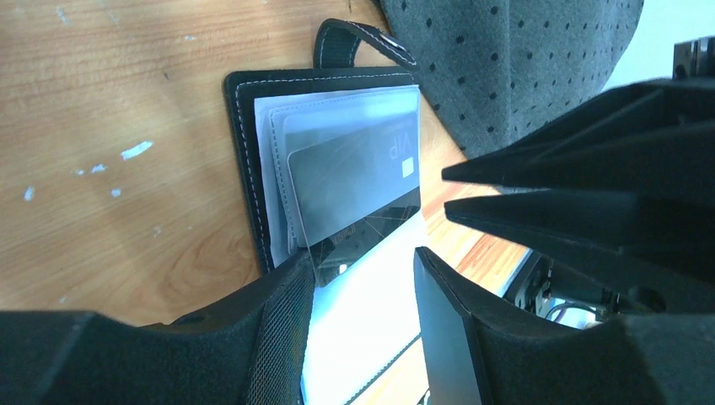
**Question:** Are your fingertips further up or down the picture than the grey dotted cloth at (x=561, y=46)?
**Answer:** In the picture, the fingertips appear further down.

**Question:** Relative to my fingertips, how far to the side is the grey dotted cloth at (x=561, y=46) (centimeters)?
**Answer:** 13.7 centimeters to the right, roughly.

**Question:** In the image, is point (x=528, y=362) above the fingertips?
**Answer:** No.

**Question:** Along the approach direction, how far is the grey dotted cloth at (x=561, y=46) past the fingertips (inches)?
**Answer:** Around 6.7 inches forward.

